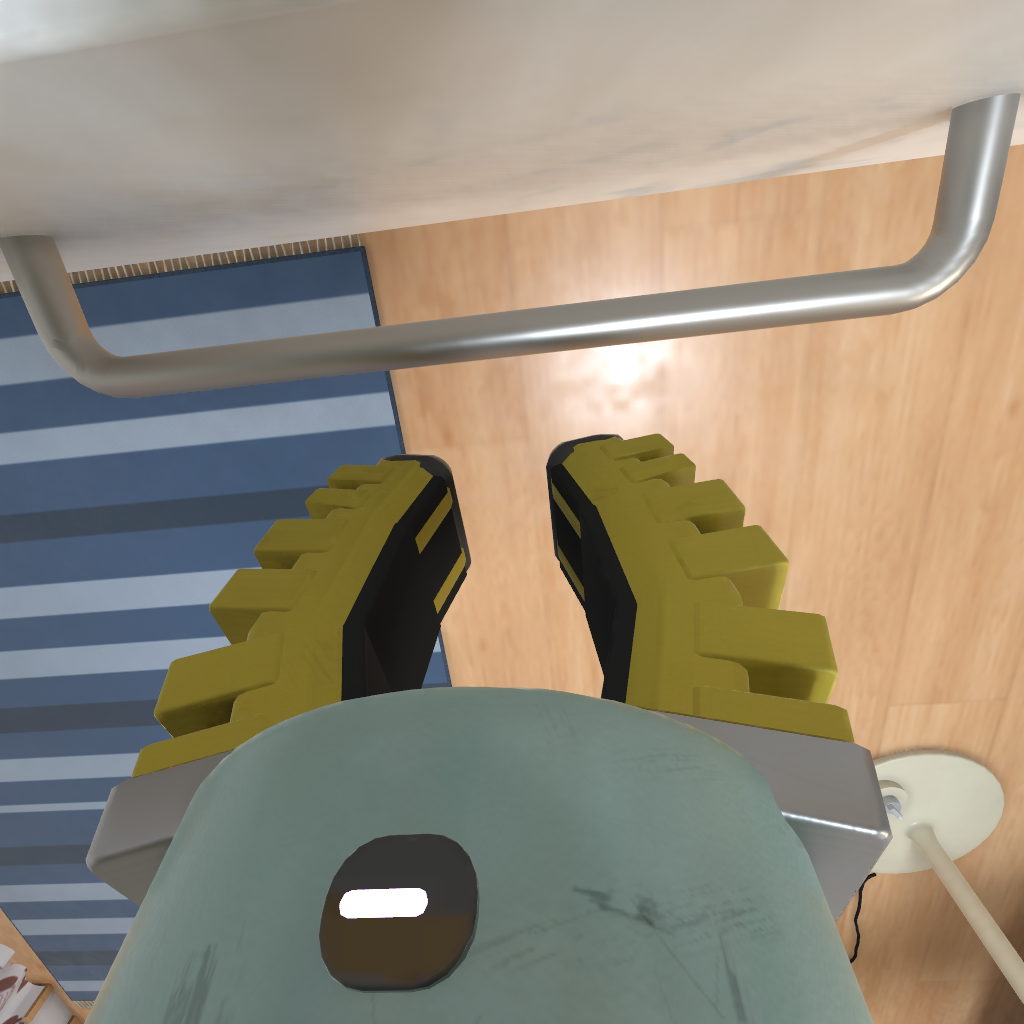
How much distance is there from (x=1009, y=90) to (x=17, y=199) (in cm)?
17.0

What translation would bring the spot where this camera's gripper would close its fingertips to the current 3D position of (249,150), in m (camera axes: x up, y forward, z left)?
(0.055, -0.042, 0.036)

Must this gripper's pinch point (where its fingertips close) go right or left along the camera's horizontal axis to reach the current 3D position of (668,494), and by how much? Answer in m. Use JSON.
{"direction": "right", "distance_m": 0.028}

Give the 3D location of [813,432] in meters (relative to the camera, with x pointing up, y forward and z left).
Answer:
(0.112, 0.758, -0.423)

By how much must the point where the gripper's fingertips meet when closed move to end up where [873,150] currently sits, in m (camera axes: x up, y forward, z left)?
(0.100, 0.025, -0.097)

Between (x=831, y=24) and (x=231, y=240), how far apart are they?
0.16m

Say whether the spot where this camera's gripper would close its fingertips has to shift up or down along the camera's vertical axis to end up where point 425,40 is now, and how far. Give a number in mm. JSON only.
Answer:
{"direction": "up", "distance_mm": 47}

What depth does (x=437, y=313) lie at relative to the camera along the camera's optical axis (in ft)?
2.36

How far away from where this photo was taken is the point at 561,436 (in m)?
0.78

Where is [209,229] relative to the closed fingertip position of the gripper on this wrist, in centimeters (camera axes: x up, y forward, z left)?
(7.7, 2.0, 7.6)

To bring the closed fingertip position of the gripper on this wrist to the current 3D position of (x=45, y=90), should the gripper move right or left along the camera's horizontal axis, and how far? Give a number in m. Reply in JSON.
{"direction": "left", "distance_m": 0.042}

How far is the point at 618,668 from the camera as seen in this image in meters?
0.07

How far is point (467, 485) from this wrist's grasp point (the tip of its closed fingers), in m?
0.70

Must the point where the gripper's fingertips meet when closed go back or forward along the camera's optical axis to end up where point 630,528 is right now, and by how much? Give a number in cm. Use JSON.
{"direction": "back", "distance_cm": 3.0}

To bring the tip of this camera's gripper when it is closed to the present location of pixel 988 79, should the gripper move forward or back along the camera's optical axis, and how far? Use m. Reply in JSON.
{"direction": "back", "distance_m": 0.032}

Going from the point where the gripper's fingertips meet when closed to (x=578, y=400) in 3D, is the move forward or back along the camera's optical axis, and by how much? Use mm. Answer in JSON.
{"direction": "forward", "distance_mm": 637}

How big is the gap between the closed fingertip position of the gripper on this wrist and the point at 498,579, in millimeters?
766

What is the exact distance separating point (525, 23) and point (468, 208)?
11.9 cm

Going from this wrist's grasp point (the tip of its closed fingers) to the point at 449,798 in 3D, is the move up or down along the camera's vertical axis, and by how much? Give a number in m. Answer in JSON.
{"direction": "down", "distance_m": 0.016}

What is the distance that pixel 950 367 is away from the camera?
0.71 meters
